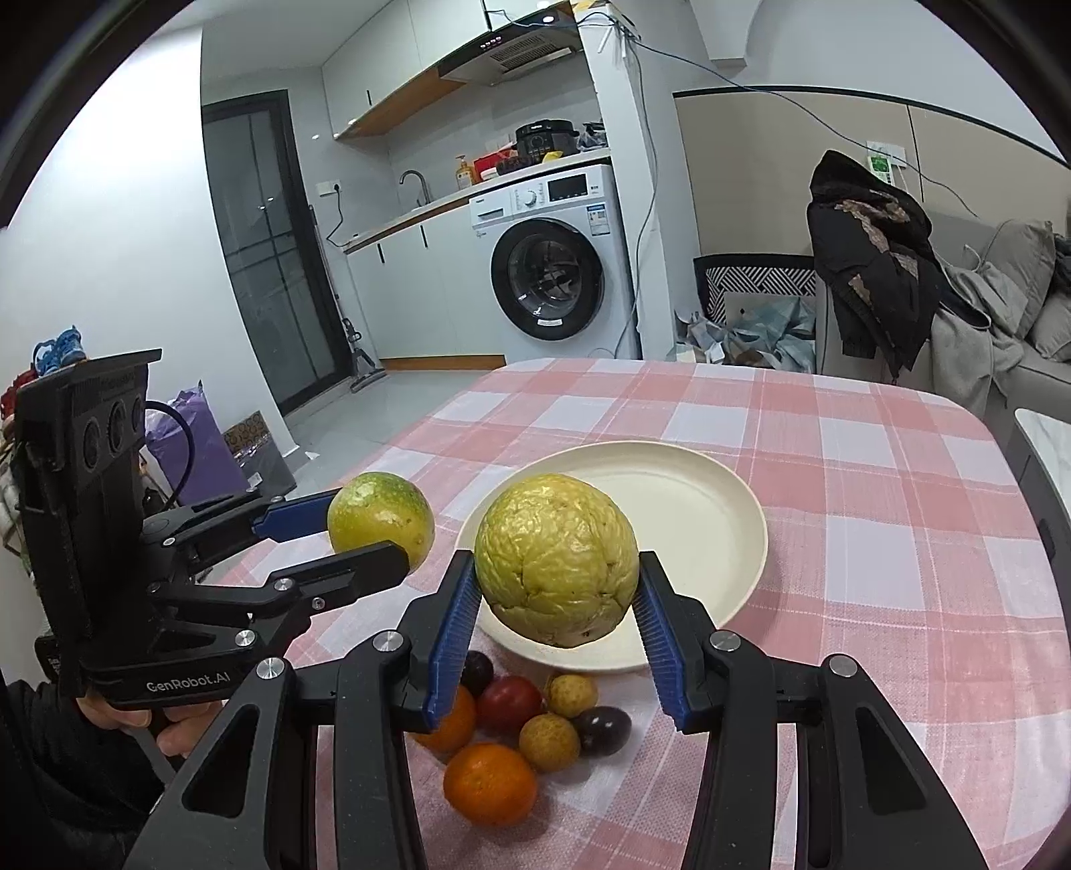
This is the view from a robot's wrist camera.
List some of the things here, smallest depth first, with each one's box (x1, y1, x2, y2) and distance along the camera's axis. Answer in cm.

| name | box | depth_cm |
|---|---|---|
| small brown round fruit | [519, 713, 580, 773] | 14.4 |
| black oval fruit | [572, 706, 631, 757] | 14.8 |
| small brown round fruit | [547, 674, 598, 719] | 16.3 |
| black oval fruit | [461, 650, 494, 699] | 18.5 |
| cream round plate | [457, 441, 768, 673] | 25.9 |
| black rice cooker | [516, 120, 579, 163] | 136.2 |
| white washing machine | [470, 164, 641, 363] | 147.3 |

